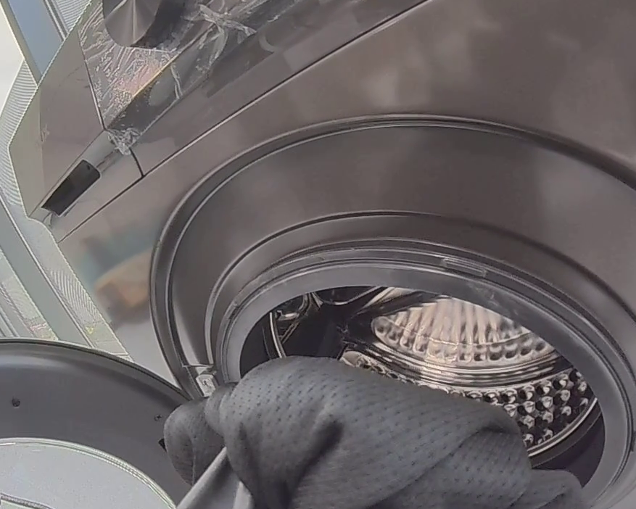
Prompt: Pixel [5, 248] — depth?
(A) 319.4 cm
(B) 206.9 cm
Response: B

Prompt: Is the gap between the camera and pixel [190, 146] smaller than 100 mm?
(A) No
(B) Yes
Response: A

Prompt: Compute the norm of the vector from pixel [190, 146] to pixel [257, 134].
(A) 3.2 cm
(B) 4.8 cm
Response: B

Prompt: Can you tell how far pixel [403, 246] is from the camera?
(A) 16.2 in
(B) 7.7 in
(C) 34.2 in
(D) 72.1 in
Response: B

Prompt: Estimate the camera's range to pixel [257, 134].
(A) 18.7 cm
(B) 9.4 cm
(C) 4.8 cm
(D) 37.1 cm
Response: A

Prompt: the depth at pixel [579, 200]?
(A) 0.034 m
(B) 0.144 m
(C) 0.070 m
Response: B

